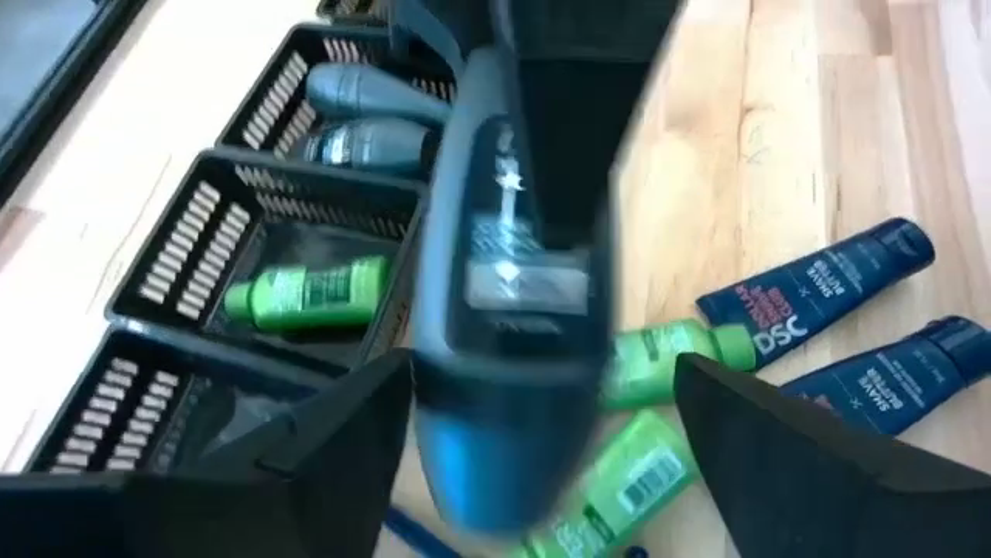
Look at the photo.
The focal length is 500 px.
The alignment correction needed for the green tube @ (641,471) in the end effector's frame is 5 cm right and 10 cm down.
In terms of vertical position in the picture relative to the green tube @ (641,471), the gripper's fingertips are further up.
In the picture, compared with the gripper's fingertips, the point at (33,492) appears lower.
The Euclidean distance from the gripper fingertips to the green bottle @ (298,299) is 21 cm.
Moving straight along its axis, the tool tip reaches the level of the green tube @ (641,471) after 8 cm.
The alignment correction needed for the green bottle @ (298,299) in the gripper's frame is 13 cm left and 5 cm down.
